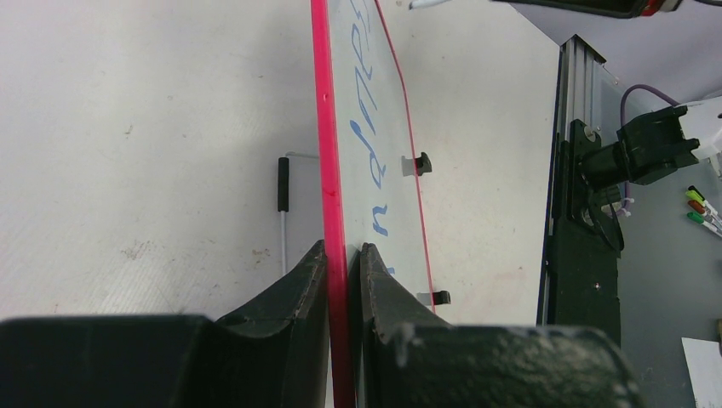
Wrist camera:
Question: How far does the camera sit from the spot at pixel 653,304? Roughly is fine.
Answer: About 59 cm

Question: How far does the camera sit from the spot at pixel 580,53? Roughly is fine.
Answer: About 71 cm

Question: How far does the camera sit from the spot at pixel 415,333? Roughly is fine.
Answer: About 3 cm

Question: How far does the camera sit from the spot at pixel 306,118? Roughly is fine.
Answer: About 39 cm

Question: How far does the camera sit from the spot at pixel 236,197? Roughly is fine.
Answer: About 33 cm

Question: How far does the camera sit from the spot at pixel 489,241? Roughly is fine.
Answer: About 46 cm

